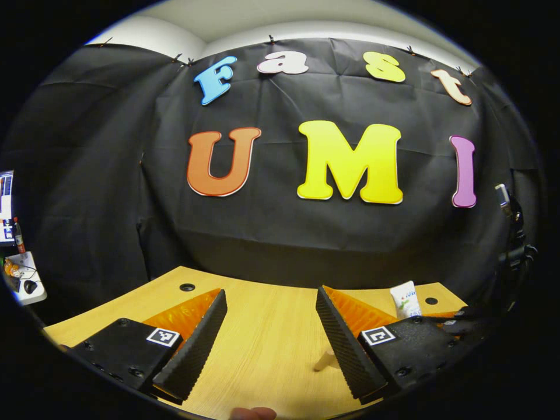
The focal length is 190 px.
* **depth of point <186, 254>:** 717 mm
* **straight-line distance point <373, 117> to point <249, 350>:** 914 mm
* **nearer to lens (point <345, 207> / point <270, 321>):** point <270, 321>
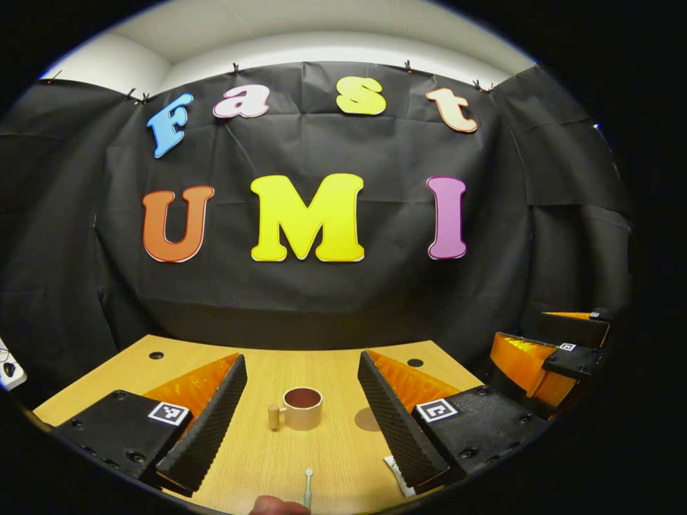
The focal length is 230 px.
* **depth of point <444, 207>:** 794 mm
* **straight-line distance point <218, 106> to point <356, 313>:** 1187 mm
